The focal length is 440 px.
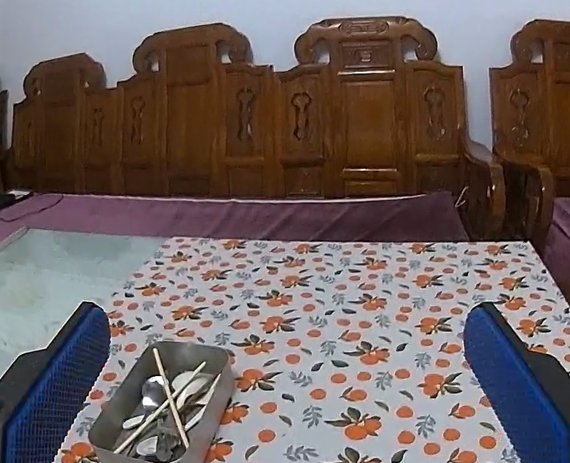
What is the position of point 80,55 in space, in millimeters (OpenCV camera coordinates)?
(-951, -794, 1754)

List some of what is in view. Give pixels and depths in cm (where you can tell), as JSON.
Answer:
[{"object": "orange-patterned tablecloth", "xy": [361, 312], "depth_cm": 72.2}, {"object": "glass-topped table", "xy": [26, 276]}]

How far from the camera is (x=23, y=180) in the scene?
194.5 centimetres

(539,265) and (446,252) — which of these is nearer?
(539,265)

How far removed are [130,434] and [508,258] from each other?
2.498 ft

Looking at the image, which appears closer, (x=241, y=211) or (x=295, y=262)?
(x=295, y=262)

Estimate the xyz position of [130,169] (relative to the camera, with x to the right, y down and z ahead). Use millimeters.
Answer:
(-659, -254, 1781)

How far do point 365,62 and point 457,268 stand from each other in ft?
3.155

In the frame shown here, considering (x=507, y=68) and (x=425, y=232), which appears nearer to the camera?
(x=425, y=232)

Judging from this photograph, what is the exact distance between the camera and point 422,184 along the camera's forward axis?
1.499 metres

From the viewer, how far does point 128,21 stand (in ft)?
5.476

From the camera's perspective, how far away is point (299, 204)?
59.95 inches

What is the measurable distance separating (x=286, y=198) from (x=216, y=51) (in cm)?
63.8

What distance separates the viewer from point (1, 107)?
1.966 meters

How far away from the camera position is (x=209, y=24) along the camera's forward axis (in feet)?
5.158

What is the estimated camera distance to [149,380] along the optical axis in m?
0.552

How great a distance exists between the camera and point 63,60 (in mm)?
1780

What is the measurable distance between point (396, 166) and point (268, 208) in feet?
1.561
